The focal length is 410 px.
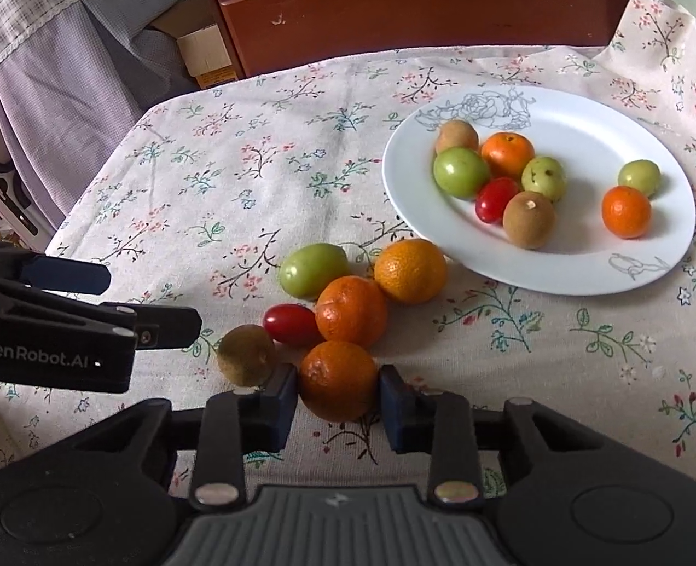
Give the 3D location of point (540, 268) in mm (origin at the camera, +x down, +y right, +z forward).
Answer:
(-7, 91, 178)

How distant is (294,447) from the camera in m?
0.16

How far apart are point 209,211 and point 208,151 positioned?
90mm

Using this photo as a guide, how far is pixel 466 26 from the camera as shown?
1.072ft

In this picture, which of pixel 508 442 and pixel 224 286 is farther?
pixel 224 286

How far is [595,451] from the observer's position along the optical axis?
0.203ft

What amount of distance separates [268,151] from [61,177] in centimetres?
48.1

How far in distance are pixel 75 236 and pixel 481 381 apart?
13.14 inches

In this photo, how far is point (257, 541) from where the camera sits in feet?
0.15

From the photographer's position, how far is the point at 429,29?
33.7cm

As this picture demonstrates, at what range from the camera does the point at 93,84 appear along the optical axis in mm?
462

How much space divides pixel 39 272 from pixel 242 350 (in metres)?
0.12

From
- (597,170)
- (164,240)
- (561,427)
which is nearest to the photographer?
(561,427)

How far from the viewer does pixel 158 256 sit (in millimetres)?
259

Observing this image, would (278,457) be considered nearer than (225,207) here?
Yes

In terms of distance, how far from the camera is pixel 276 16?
0.35 meters

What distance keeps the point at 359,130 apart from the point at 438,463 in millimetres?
278

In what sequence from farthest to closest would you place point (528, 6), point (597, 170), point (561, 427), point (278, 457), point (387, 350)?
1. point (528, 6)
2. point (597, 170)
3. point (387, 350)
4. point (278, 457)
5. point (561, 427)

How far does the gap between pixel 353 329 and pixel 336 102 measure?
24.5 cm

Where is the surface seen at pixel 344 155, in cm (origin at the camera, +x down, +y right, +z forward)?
(-9.2, -0.2, 28.5)

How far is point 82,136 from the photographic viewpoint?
519mm

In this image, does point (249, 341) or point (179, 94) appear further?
point (179, 94)

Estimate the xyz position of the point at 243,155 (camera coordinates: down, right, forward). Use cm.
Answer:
(-10.5, -8.6, 31.7)
